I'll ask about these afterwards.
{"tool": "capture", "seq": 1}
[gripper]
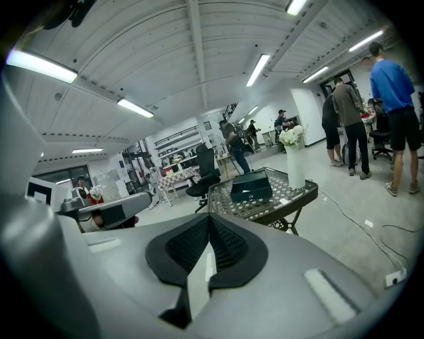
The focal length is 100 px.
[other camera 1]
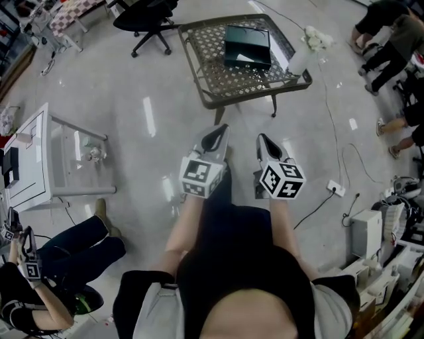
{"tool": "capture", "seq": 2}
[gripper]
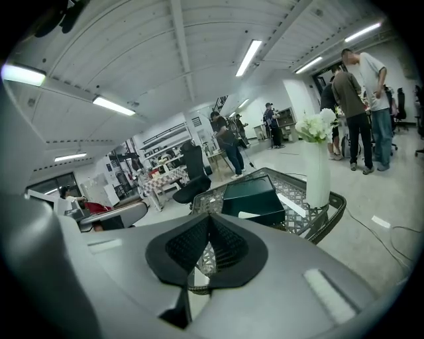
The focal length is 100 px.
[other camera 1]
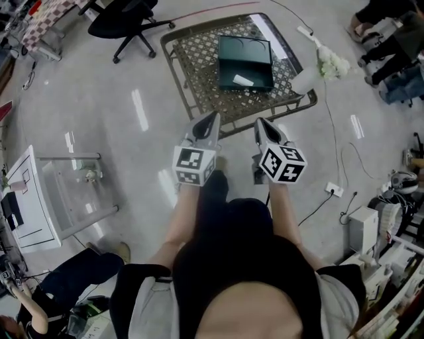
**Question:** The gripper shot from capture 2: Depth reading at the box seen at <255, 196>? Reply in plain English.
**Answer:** The box seen at <255, 196> lies at roughly 1.3ft from the camera.

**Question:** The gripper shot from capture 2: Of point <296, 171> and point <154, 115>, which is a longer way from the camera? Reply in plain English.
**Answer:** Comparing point <296, 171> with point <154, 115>, the object at greater depth is point <154, 115>.

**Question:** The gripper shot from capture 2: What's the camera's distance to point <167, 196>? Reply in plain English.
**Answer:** Seen from the camera, point <167, 196> lies at a depth of 9.9ft.

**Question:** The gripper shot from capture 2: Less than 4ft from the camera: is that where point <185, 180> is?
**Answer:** Nope.

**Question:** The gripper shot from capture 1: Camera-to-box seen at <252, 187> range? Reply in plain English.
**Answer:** The distance from the camera to the box seen at <252, 187> is 2.1ft.

